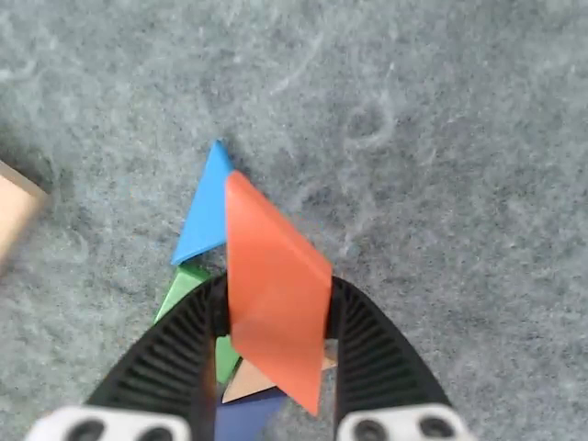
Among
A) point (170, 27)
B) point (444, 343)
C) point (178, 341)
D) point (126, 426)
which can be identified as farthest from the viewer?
point (444, 343)

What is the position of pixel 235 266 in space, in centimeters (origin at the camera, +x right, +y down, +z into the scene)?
(-1.8, 1.2, 11.0)

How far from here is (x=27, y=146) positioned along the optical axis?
0.147 meters

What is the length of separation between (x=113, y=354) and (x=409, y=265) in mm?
122

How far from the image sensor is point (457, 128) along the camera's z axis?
15.2cm

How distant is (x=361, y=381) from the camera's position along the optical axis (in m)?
0.087

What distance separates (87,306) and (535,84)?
0.611 ft

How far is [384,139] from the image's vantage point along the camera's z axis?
0.151 meters

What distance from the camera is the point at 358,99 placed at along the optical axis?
14.8 cm

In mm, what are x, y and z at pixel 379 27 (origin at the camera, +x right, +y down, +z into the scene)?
(27, -67, 143)

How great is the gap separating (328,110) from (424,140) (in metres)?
0.037

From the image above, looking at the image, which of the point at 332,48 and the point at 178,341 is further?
the point at 332,48

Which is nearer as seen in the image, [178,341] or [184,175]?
[178,341]

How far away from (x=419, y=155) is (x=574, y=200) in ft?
0.208

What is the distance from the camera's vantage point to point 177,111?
14.7cm

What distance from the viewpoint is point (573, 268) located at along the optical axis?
0.541ft

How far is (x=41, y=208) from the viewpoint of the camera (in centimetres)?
15.2
